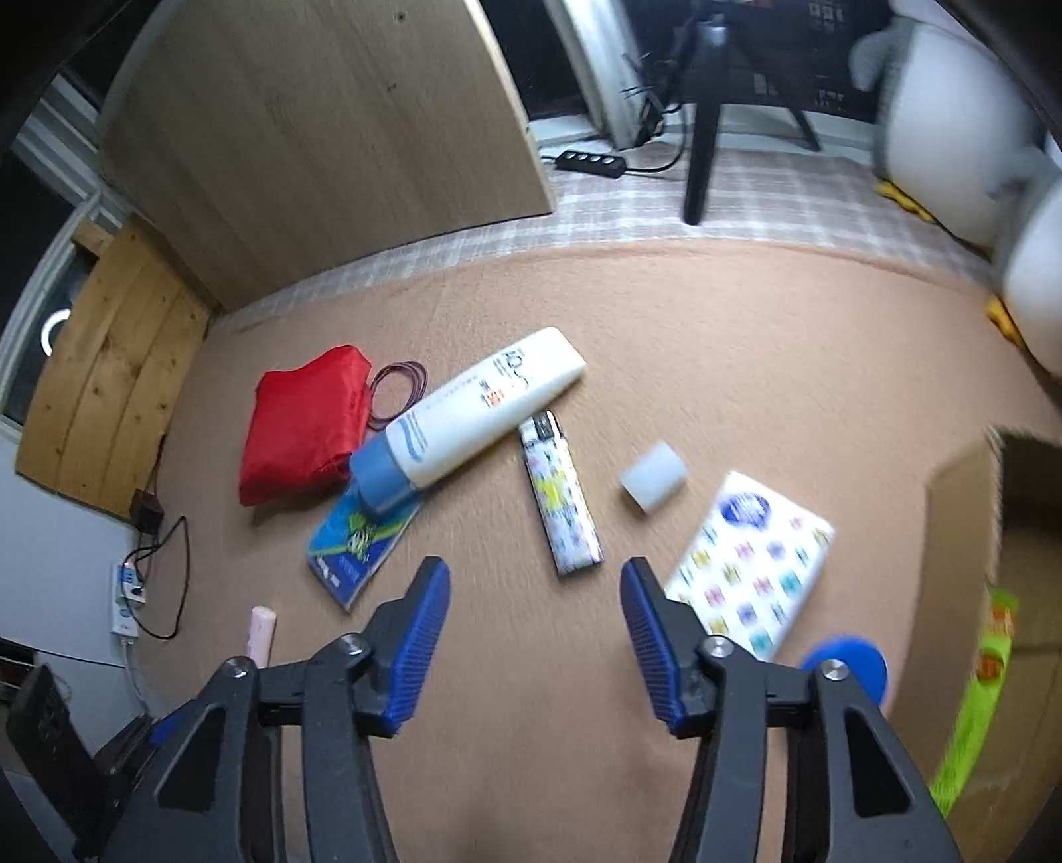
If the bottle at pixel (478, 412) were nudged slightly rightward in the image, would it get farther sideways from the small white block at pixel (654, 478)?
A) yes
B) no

B) no

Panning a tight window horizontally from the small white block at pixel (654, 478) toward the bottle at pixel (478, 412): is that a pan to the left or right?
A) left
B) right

A) left

